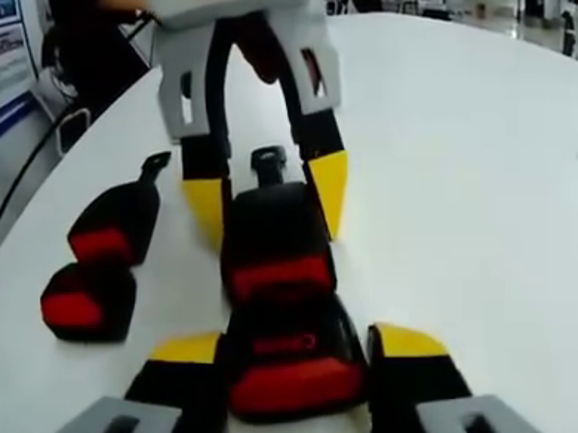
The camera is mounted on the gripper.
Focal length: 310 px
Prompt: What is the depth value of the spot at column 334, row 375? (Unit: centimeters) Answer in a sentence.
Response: The spot at column 334, row 375 has a depth from the camera of 9.1 cm.

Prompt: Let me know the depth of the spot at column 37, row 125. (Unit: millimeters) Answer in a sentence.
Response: The spot at column 37, row 125 lies at roughly 1444 mm from the camera.

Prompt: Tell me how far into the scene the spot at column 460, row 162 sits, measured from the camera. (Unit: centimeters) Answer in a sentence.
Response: The spot at column 460, row 162 appears at a camera distance of 21.6 cm.

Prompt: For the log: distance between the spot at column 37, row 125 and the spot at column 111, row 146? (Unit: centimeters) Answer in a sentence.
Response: The actual distance between the spot at column 37, row 125 and the spot at column 111, row 146 is close to 180.7 cm.

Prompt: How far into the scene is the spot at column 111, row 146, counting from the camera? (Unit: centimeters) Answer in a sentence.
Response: Measured from the camera, the spot at column 111, row 146 is 35.4 cm away.

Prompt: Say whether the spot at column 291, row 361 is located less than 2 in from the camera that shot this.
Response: no

